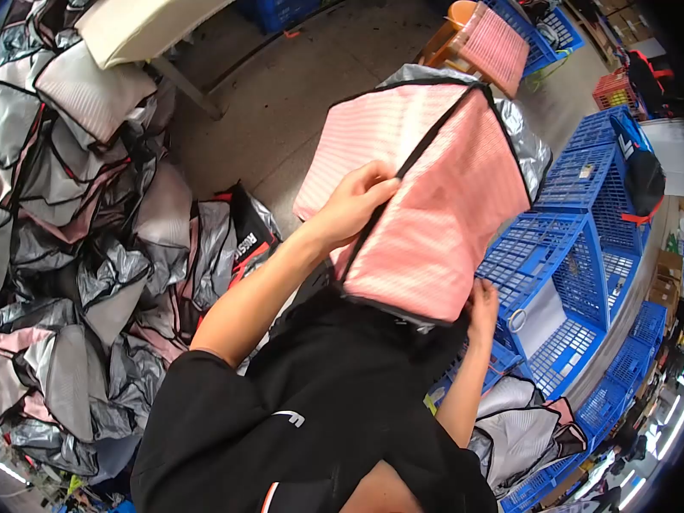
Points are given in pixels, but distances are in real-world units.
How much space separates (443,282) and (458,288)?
0.169 ft

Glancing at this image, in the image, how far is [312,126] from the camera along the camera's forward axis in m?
1.032

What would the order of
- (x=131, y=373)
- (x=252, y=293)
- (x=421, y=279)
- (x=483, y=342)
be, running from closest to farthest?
1. (x=252, y=293)
2. (x=421, y=279)
3. (x=483, y=342)
4. (x=131, y=373)

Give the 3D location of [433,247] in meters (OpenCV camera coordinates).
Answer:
(0.129, -0.013, 0.353)

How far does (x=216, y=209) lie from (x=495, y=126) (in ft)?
3.217

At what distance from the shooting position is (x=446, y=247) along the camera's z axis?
0.368 metres

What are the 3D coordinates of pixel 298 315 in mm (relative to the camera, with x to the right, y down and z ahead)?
(-78, 108, 463)

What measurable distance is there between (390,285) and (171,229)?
781 millimetres

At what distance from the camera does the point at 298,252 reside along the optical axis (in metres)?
0.330

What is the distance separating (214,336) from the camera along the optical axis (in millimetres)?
301

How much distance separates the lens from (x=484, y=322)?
1.508 ft

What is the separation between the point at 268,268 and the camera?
1.086 ft

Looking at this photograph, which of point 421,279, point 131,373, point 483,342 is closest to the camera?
point 421,279

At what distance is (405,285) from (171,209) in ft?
2.686

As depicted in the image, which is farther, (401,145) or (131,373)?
(131,373)

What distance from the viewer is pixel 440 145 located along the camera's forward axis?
0.294 metres

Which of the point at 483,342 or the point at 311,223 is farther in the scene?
the point at 483,342

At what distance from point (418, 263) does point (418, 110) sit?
9.31 inches

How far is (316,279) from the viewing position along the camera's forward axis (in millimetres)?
498

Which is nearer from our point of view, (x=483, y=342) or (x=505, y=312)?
(x=483, y=342)

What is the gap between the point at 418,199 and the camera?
33.1cm

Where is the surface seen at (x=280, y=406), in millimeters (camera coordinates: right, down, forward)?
(-60, 154, 232)

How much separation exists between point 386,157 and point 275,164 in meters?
0.781
